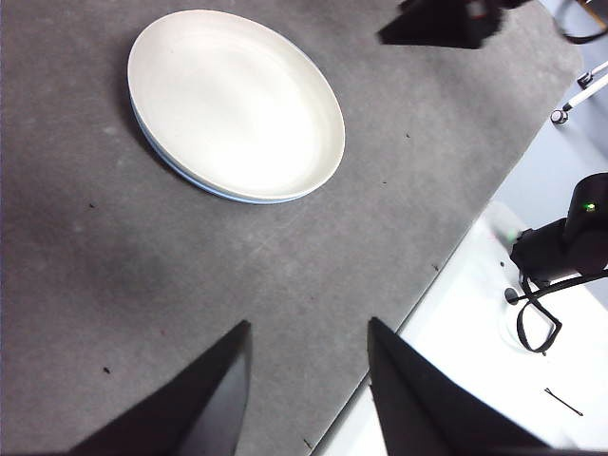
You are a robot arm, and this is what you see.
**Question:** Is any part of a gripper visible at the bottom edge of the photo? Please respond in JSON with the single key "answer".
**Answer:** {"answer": "yes"}

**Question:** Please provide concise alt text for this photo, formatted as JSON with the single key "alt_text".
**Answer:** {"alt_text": "A wrist-camera view of a round, pale dish on a dark grey surface, with dark gripper fingers at the bottom edge."}

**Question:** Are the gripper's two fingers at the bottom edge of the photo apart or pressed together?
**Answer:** The two fingers are apart, with a gap between them.

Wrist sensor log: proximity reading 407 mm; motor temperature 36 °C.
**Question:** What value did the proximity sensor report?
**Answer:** The proximity sensor reported 407 mm.

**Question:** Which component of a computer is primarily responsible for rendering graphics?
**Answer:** The graphics processing unit (GPU).

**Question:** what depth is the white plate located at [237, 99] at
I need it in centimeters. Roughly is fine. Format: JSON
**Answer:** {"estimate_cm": 42}

